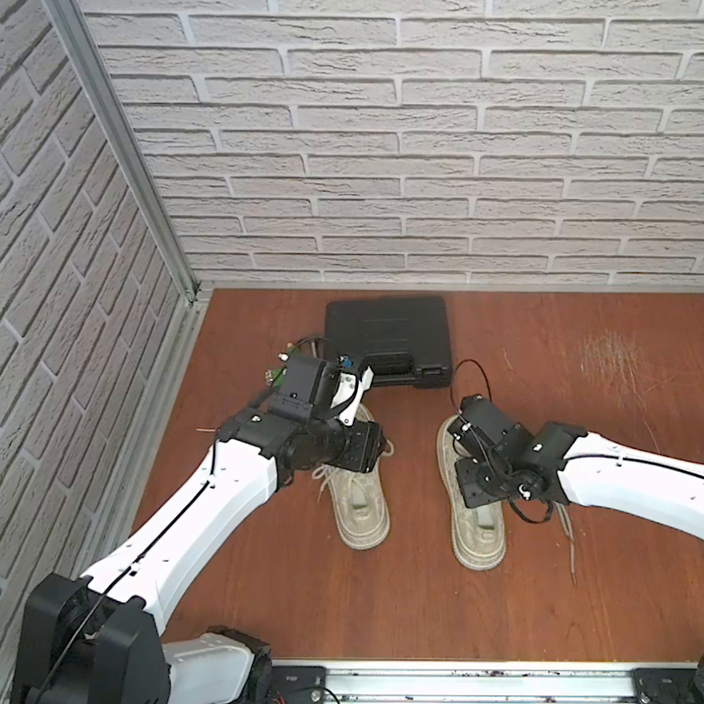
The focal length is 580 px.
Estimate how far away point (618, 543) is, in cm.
89.5
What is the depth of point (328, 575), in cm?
86.1
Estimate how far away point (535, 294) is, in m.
1.23
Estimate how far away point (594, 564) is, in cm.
87.4
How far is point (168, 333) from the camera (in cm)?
119.8
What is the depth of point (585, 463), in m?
0.59
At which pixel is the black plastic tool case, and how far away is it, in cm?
(398, 336), 110.1 cm
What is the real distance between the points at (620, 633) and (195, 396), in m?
0.81
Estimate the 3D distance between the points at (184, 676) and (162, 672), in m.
0.10
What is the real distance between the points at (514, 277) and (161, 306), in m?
0.74
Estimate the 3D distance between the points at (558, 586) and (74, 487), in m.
0.75
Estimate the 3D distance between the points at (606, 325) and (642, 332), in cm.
7.5
